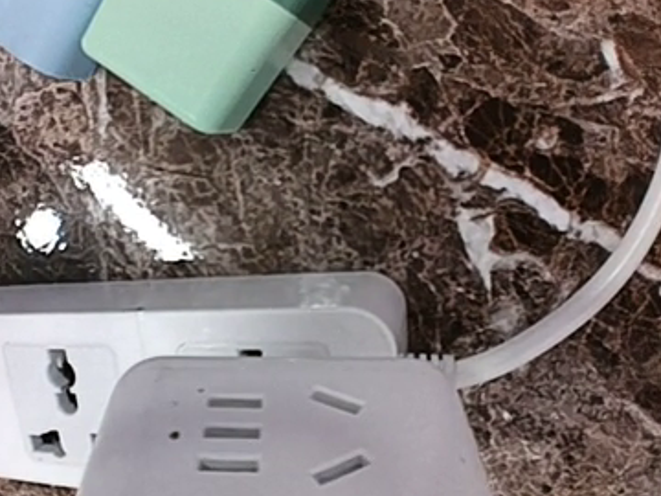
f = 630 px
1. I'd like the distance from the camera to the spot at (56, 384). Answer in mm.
142
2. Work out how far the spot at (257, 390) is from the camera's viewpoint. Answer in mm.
89
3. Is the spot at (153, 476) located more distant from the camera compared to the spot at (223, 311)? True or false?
False.
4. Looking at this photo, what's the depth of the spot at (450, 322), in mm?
154
